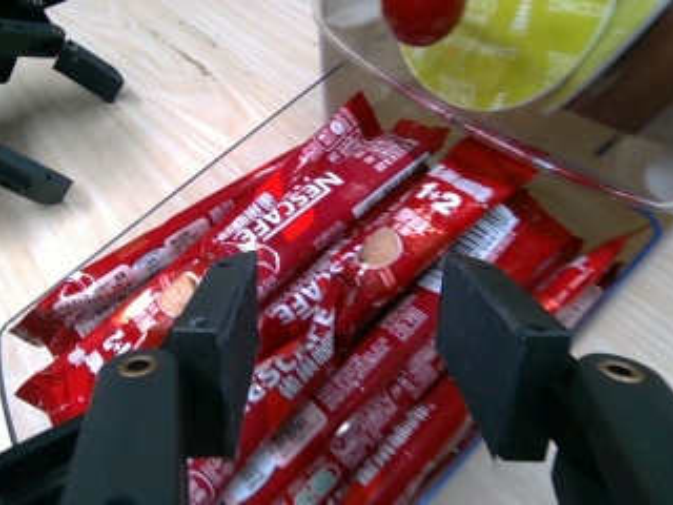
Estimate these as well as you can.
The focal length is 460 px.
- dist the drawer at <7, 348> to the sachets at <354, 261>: 11.1 centimeters
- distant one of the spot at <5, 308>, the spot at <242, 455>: the spot at <5, 308>
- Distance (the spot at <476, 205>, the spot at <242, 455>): 8.8 centimeters
